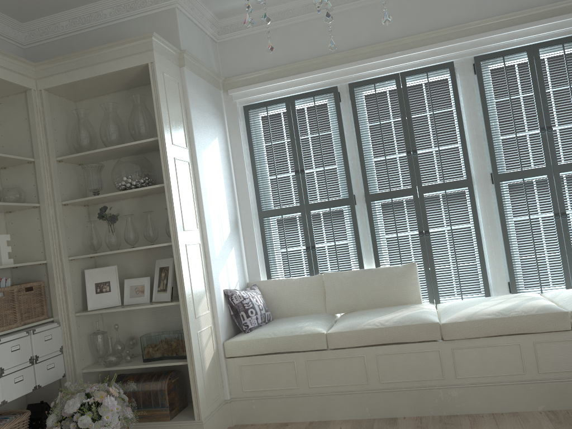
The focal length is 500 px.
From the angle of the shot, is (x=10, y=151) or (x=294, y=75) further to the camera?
(x=294, y=75)

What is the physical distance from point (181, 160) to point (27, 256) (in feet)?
4.35

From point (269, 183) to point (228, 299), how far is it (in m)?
1.13

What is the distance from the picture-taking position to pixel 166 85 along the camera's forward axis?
11.5 ft

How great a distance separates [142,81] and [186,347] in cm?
198

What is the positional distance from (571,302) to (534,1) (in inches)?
91.8

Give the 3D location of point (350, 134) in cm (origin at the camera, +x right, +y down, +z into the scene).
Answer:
(56, -69, 427)

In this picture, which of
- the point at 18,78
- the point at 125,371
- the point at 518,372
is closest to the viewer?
the point at 518,372

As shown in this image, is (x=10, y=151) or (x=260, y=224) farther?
(x=260, y=224)

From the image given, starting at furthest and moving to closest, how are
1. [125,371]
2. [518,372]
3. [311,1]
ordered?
[311,1] → [125,371] → [518,372]

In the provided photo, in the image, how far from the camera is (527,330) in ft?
10.3

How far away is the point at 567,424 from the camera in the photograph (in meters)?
2.91

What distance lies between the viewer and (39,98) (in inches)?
142

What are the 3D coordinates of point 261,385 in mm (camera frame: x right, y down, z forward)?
(-178, 1251, 3620)

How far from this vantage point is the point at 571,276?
12.4ft

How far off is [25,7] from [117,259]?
6.74 ft

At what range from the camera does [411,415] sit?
3.35m

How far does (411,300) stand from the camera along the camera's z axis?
12.9ft

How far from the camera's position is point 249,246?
446 cm

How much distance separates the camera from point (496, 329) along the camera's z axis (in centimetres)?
319

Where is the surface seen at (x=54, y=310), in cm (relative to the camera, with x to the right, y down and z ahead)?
(-164, 68, 350)

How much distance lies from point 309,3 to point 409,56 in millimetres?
989
